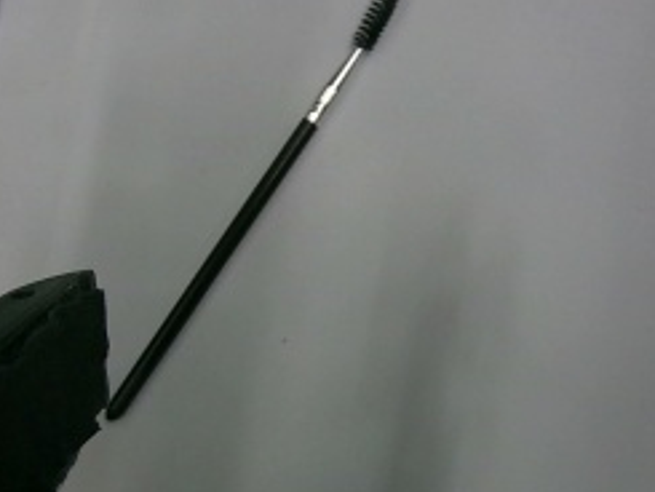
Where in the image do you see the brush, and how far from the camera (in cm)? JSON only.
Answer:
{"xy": [228, 233], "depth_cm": 19.0}

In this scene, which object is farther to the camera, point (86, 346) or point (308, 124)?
point (308, 124)

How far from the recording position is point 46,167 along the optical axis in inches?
7.96

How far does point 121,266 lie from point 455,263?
10.9cm

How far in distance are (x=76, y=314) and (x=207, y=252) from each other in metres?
0.111

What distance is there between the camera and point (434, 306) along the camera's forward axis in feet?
0.594

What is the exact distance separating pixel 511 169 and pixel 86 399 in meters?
0.147

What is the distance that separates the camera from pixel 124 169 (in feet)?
0.653

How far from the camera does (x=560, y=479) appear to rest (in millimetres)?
169

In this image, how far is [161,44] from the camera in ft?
0.673

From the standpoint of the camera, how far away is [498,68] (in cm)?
19.1

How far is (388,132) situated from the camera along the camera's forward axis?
19.2 cm

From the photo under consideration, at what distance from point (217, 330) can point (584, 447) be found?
118 mm

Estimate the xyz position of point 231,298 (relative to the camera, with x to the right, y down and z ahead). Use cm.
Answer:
(-3.1, 1.7, 18.8)

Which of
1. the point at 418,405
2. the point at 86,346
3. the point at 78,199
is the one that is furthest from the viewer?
the point at 78,199

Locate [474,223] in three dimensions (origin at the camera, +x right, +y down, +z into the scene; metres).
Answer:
(0.047, -0.007, 0.184)

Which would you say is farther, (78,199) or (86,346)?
(78,199)

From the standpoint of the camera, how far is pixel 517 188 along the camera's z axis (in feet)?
0.605
